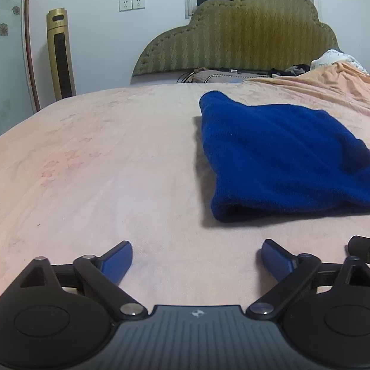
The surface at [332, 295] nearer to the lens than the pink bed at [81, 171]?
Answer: Yes
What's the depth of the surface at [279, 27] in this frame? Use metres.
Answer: The depth is 1.29 m.
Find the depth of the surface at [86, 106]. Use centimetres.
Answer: It's about 54 cm away.
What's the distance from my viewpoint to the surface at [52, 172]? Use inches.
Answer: 10 in, roughly.
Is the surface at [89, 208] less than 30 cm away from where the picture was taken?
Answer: Yes
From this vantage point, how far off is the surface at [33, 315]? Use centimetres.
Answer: About 5 cm from the camera.
